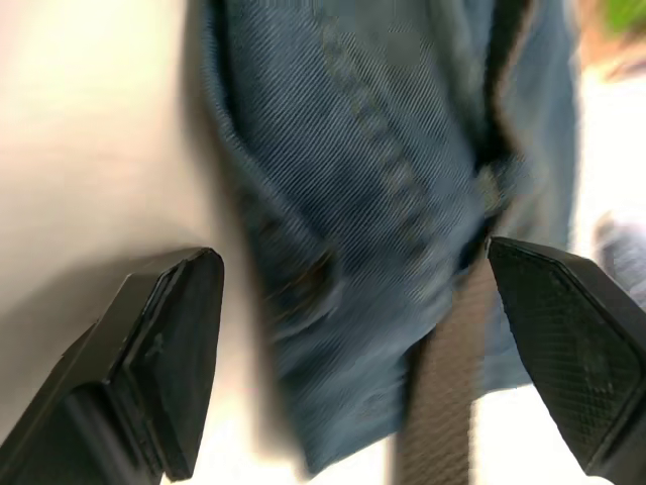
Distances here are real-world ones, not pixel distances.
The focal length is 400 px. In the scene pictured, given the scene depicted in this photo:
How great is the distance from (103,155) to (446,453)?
146mm

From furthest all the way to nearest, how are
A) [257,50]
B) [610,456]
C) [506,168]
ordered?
1. [506,168]
2. [257,50]
3. [610,456]

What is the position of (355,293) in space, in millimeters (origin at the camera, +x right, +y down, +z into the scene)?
(9, 14, 103)

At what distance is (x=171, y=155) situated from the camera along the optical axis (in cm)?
9.0

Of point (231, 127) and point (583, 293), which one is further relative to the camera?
point (231, 127)

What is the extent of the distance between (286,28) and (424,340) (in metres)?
0.107

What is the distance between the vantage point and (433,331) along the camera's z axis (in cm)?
13.8

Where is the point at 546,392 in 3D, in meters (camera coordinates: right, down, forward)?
(0.045, 0.031, 0.078)

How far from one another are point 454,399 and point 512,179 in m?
0.081

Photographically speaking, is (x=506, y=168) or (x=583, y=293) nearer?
(x=583, y=293)

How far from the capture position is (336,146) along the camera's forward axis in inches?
3.87

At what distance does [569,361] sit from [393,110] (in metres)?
0.075

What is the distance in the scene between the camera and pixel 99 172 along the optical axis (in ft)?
0.263

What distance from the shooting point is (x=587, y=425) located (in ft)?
0.218

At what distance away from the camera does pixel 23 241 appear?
0.232ft

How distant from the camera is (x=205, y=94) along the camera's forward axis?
0.315 ft

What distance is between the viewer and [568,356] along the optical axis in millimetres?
71

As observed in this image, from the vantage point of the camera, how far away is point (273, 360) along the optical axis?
0.108 metres

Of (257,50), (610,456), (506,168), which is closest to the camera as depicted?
(610,456)

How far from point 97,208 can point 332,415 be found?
80 millimetres

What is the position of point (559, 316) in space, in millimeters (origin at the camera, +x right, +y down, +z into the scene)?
(45, 15, 73)

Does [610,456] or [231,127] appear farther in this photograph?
[231,127]

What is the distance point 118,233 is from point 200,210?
0.064 feet
